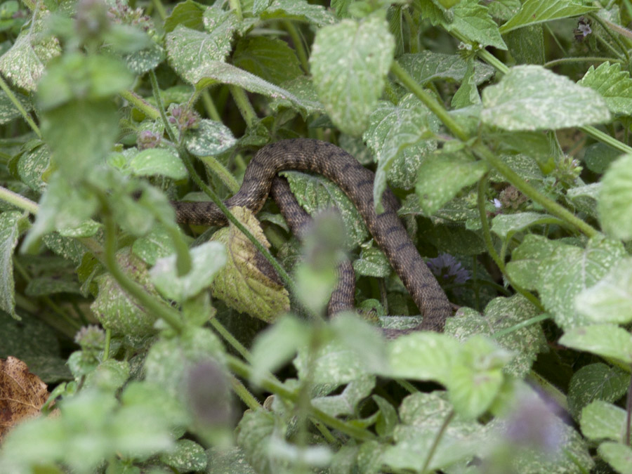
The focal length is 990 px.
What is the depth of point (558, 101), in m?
0.592
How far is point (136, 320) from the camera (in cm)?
67.8
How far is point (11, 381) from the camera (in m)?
0.778
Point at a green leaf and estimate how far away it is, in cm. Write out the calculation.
Location: (540, 102)
Edge pixels: (482, 97), (607, 107)
Apparent size = √((607 − 482)² + (107 − 97)²) = 125 px
Physical size ≈ 7.5 cm
Distance from the camera = focal length × physical size ÷ apparent size = 990 × 7.5 ÷ 125 = 59.4 cm
